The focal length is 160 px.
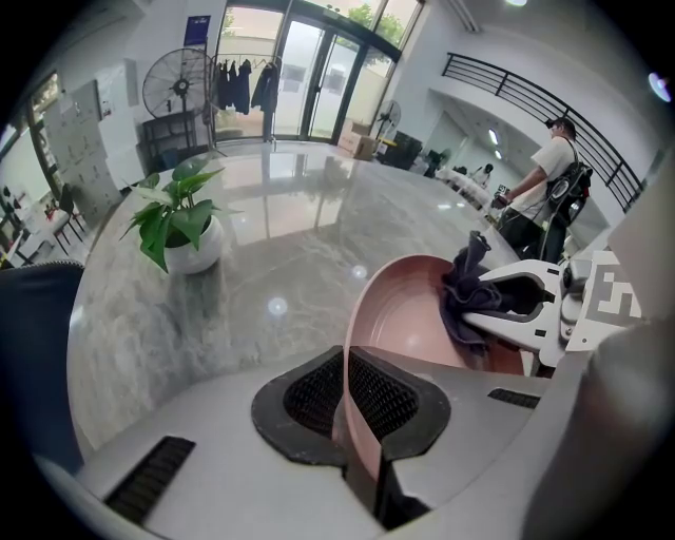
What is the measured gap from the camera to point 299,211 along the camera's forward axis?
21.0 centimetres

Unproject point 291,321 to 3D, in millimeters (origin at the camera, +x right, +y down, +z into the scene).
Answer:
(-43, 42, 126)

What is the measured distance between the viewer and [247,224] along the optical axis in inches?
6.69

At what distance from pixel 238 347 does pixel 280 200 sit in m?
0.194

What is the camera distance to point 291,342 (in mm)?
116

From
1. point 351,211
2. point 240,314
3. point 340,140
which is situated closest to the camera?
point 240,314

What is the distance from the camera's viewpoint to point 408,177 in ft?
1.586

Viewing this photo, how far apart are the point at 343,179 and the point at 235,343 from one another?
0.339 metres

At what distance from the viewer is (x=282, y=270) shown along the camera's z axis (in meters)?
0.150

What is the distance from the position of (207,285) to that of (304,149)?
129.09 inches

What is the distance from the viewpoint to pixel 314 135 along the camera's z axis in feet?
9.085

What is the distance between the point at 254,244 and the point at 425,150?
6.489m

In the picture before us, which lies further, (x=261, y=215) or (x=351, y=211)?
(x=351, y=211)

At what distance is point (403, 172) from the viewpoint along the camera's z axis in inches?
20.00

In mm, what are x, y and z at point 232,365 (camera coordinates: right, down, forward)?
(-85, 73, 97)

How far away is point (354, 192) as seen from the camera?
0.957ft

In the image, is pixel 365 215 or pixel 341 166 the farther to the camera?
pixel 341 166

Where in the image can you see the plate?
(406,317)
